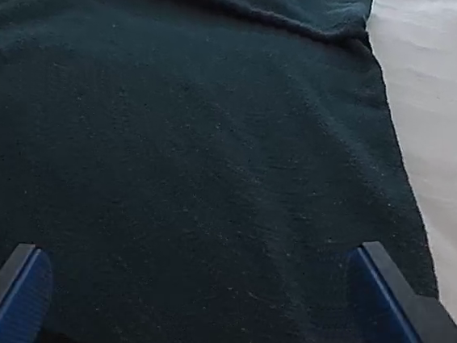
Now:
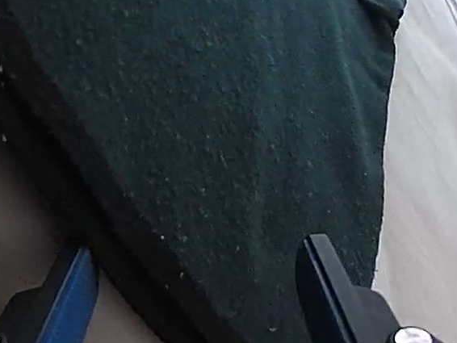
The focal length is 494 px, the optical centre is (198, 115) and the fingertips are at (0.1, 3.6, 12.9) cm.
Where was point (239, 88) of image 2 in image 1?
[238, 230]
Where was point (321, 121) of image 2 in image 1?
[328, 193]
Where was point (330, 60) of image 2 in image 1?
[315, 129]
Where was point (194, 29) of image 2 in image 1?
[178, 217]
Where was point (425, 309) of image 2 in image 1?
out of view
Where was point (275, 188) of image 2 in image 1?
[308, 285]
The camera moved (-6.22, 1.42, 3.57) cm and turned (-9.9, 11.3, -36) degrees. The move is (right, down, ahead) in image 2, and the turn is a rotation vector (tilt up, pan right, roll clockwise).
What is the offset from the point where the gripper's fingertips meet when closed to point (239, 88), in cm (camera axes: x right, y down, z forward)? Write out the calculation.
Match in image 1: (238, 230)
Lens distortion: small
With the camera's turn undone = (238, 230) rotated by (9.9, -11.3, 36) degrees = (98, 121)
Parallax in x = 98 - 239 = -141 px
Pixels from centre = 98 - 198 = -100 px
Depth = (focal length · move right - pixels from centre · move ahead) / parallax = (494 · (-6.22) - (-100) · 3.57) / (-141) = (-3072.68 - (-357)) / (-141) = -2715.68 / (-141) = 19.3 cm
Right of the camera = (x - centre x) · depth / focal length = (239 - 198) · 19.3 / 494 = 1.6 cm
Down from the camera = (y - centre y) · depth / focal length = (88 - 115) · 19.3 / 494 = -1.1 cm
From the fingertips = (right, down, depth) - fingertips = (1.6, -1.1, 19.3) - (0.1, 3.6, 12.9) = (1.5, -4.7, 6.4) cm
Between the fingers? no
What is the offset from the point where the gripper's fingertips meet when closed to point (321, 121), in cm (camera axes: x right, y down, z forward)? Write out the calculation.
Match in image 1: (328, 193)
Lens distortion: small
With the camera's turn undone = (328, 193) rotated by (9.9, -11.3, 36) degrees = (190, 141)
Parallax in x = 190 - 321 = -131 px
Pixels from centre = 190 - 198 = -8 px
Depth = (focal length · move right - pixels from centre · move ahead) / parallax = (494 · (-6.22) - (-8) · 3.57) / (-131) = (-3072.68 - (-28.56)) / (-131) = -3044.12 / (-131) = 23.2 cm
Right of the camera = (x - centre x) · depth / focal length = (321 - 198) · 23.2 / 494 = 5.8 cm
Down from the camera = (y - centre y) · depth / focal length = (121 - 115) · 23.2 / 494 = 0.3 cm
From the fingertips = (right, down, depth) - fingertips = (5.8, 0.3, 23.2) - (0.1, 3.6, 12.9) = (5.7, -3.3, 10.3) cm
Between the fingers? no
